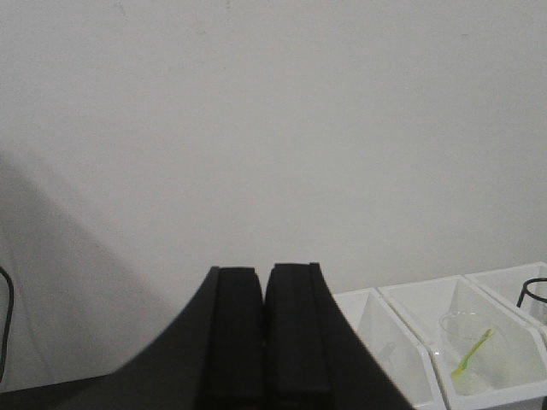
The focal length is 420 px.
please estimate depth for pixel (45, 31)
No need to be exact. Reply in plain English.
Relative to the camera, pixel (45, 31) sits at a depth of 65 cm.
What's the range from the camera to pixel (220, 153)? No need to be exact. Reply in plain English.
The distance from the camera to pixel (220, 153) is 72 cm.
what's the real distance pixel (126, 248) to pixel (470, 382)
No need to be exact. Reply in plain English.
The segment joining pixel (126, 248) and pixel (470, 382) has a length of 58 cm.
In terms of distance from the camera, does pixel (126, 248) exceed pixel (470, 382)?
yes
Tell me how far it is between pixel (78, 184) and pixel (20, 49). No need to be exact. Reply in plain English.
Going straight from pixel (78, 184) to pixel (20, 49) covers 22 cm.
